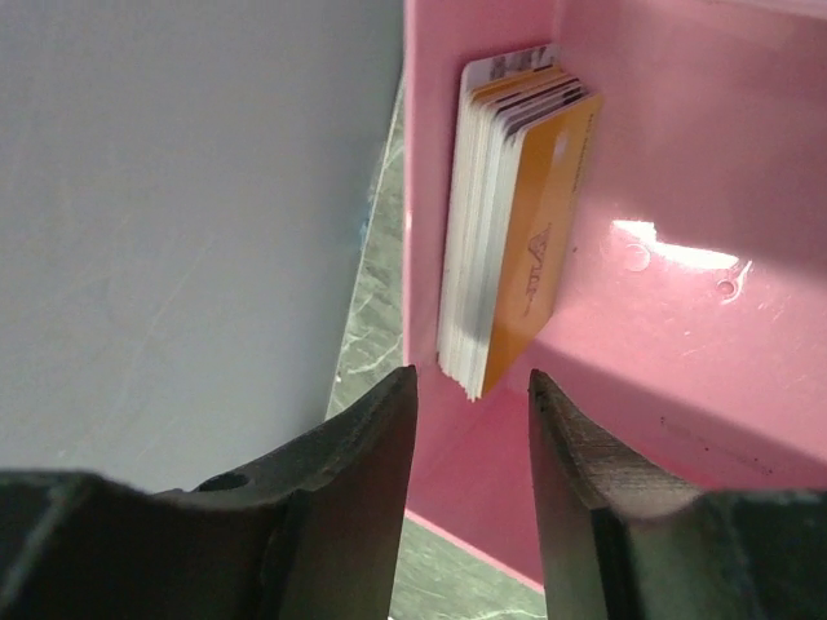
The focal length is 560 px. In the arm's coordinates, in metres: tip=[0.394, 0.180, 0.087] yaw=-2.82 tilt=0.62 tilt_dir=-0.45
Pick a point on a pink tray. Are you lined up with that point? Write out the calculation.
Pink tray: pixel (813, 355)
Where the gripper would land if lowered vertically: (514, 336)
Gap right in the picture ≈ 0.083 m
Gap up in the picture ≈ -0.005 m
Picture right, in the arm's axes = (cos(yaw), sin(yaw)) = (cos(-2.82), sin(-2.82)) = (-0.949, -0.316)
Picture up, in the arm's axes = (-sin(yaw), cos(yaw)) = (0.316, -0.949)
Move = gap right × picture right + gap up × picture up = 0.083 × (-0.949, -0.316) + (-0.005) × (0.316, -0.949) = (-0.080, -0.021) m
New position = tip + move = (0.394, 0.180) + (-0.080, -0.021) = (0.314, 0.159) m
Distance to move = √((-0.080)² + (-0.021)²) = 0.083 m
Lined up (within 0.02 m)? 0.083 ≥ 0.02, so no
